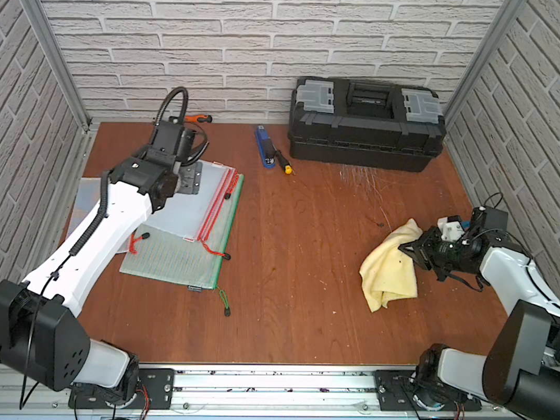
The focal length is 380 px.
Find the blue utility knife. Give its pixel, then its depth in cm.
(268, 151), 108.6 cm
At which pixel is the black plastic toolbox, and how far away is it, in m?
(336, 122), 1.000 m
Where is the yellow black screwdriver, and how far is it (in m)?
(287, 168), 1.087 m
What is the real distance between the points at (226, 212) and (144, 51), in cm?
51.3
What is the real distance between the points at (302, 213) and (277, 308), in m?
0.27
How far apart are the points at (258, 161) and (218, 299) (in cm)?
42.4
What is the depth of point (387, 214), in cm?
102.2
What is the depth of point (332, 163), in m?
1.12
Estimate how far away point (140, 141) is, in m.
1.18
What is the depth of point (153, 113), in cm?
125.2
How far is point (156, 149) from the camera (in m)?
0.62
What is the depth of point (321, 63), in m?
1.11
